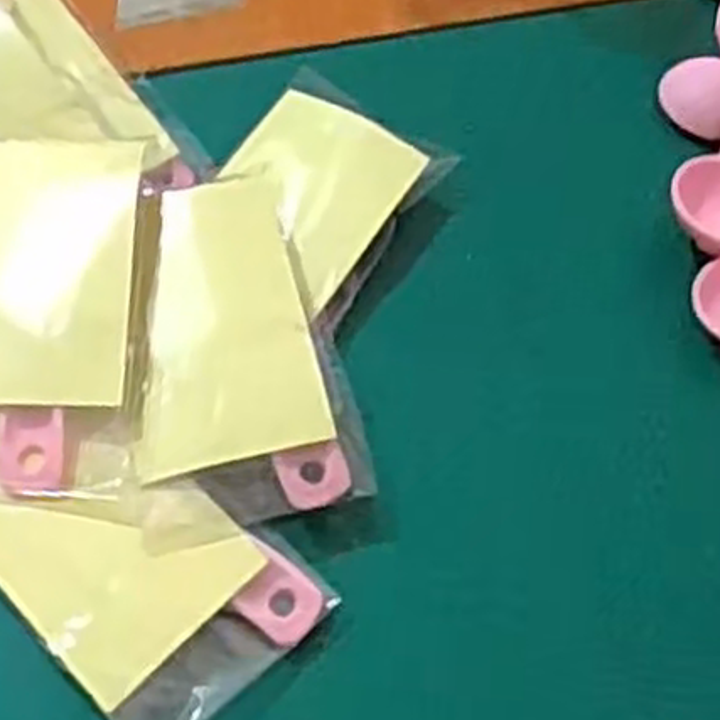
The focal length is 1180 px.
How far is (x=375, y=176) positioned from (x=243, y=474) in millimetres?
116

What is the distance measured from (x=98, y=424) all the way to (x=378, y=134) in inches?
5.63

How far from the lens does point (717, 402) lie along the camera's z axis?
40.0 centimetres

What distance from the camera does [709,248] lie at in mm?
407

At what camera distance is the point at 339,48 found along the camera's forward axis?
44.4 cm

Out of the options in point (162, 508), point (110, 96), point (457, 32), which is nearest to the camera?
point (162, 508)

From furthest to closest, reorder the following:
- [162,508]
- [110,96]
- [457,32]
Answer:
[457,32] > [110,96] > [162,508]

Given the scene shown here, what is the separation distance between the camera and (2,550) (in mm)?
338

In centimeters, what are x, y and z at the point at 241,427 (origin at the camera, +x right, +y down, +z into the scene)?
(-3.5, 2.0, 35.2)

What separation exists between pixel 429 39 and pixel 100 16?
12.7 cm

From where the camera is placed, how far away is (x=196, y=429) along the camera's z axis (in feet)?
1.15

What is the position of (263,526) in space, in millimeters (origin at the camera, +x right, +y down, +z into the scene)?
(-28, 48, 348)

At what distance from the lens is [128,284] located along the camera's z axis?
1.170ft

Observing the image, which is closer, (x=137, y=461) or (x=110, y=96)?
(x=137, y=461)

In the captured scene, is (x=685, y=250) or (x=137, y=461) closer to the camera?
(x=137, y=461)

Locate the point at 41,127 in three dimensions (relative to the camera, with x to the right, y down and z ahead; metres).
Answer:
(-0.106, -0.077, 0.384)

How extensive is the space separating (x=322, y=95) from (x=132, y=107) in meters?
0.07

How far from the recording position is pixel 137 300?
0.36 meters

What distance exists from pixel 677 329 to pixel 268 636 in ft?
0.56

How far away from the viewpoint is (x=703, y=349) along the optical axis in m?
0.40

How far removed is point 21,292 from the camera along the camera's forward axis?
14.02 inches

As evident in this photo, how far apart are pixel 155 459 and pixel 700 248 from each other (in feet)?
0.65

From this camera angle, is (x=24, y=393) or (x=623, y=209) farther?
(x=623, y=209)
